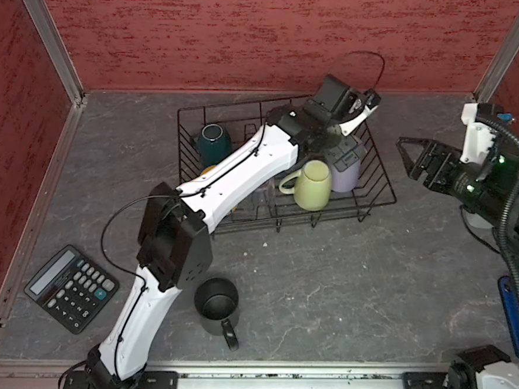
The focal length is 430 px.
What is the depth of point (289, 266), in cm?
91.4
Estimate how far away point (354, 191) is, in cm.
100.9
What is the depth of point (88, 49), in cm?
116.0
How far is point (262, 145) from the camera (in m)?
0.606
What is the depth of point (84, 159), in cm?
109.4
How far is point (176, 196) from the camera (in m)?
0.547
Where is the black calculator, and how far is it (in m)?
(74, 288), 0.853 m
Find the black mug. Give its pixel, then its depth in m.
(216, 299), 0.852 m
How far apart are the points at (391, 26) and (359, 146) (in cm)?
43.4
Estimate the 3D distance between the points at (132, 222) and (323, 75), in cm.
65.2
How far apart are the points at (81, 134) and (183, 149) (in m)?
0.343
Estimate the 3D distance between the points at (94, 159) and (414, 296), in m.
0.822
